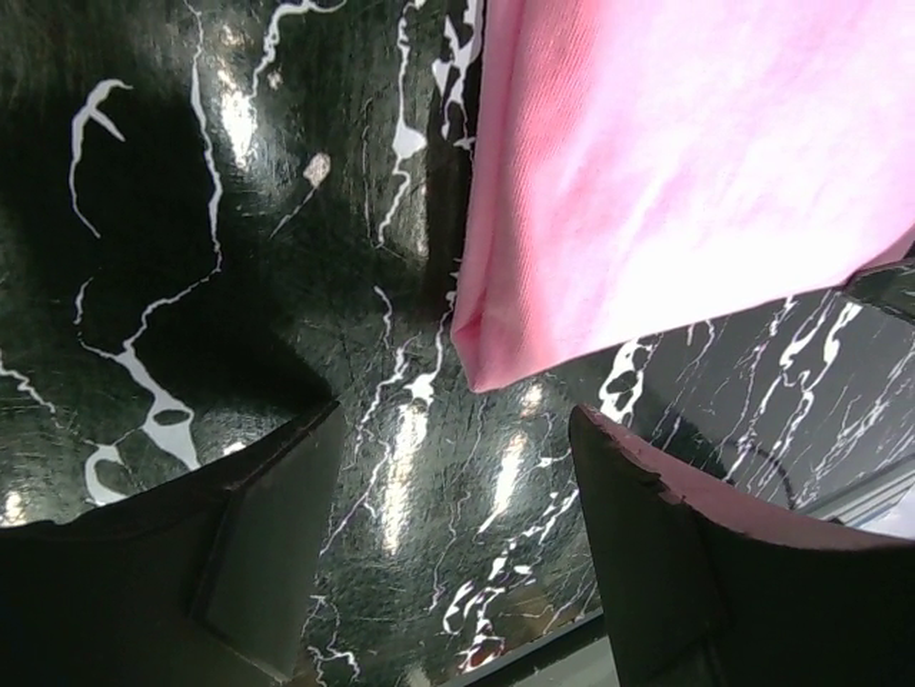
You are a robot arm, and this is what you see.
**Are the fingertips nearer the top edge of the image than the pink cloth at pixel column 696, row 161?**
no

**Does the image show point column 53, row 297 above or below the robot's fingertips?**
above

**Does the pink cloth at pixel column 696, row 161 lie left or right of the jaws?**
right

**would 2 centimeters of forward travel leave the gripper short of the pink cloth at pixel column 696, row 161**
yes

